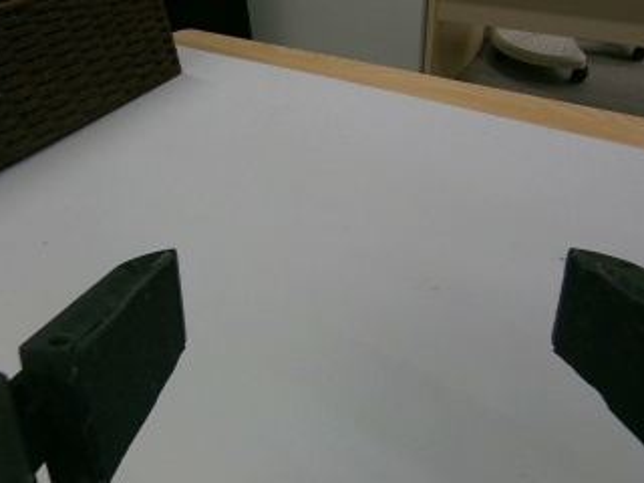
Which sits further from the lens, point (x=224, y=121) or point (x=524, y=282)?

point (x=224, y=121)

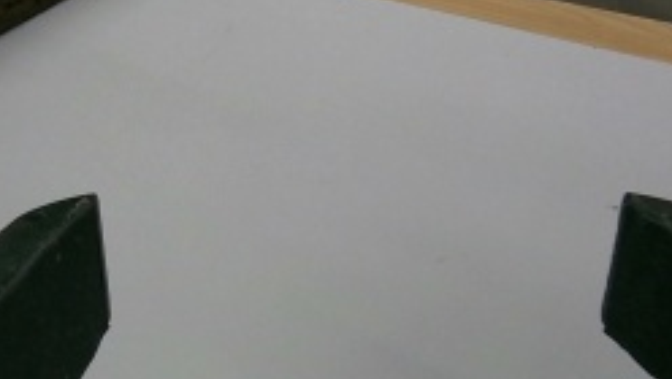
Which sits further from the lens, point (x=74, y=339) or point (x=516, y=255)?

point (x=516, y=255)

